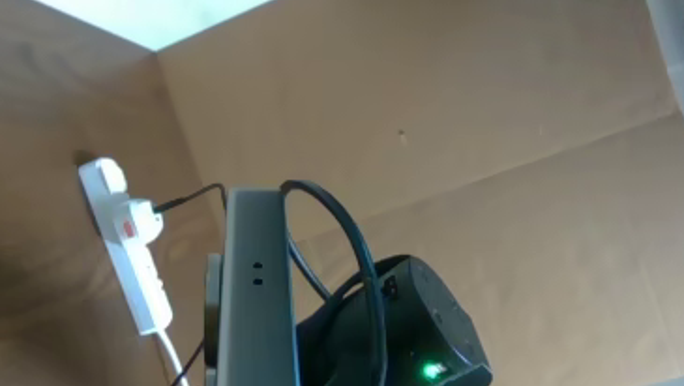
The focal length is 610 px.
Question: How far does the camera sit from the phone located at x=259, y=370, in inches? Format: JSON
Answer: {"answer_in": 3.3}

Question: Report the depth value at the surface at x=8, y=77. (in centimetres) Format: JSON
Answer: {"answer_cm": 57.8}

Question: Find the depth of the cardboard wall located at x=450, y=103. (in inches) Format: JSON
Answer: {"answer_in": 40.7}

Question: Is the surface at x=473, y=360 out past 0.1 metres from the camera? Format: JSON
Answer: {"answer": true}

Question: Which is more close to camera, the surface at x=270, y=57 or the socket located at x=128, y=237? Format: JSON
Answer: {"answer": "socket located at x=128, y=237"}

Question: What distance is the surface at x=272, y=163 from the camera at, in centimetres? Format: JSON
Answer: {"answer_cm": 106.6}

